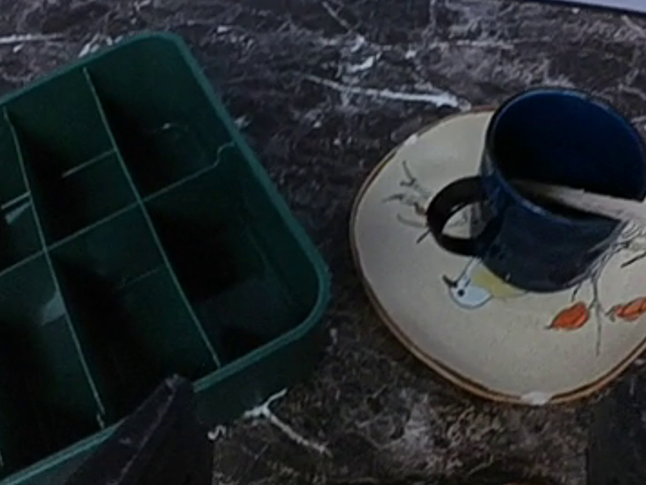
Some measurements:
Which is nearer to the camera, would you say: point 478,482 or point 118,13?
point 478,482
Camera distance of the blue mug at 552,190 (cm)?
31.5
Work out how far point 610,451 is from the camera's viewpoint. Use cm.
6.8
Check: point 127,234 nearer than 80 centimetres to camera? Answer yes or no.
yes
